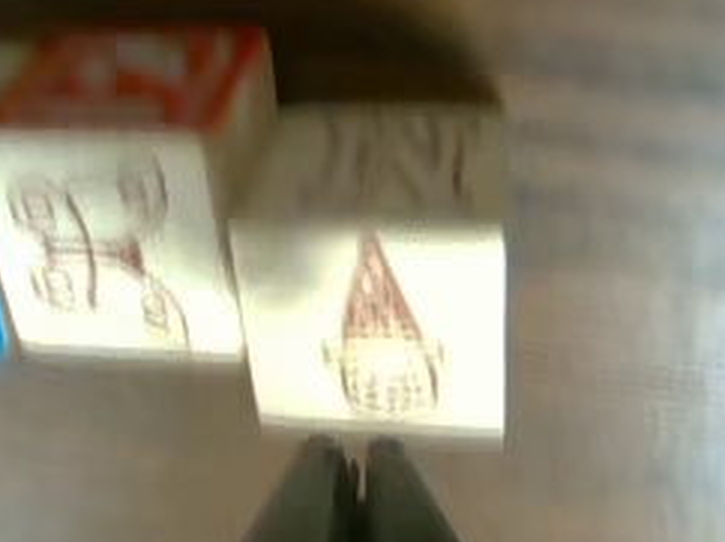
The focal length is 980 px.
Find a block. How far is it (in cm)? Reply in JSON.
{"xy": [366, 226], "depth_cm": 10.5}
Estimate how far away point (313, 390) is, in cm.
11.5
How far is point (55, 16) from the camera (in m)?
0.132
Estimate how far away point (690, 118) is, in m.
0.125
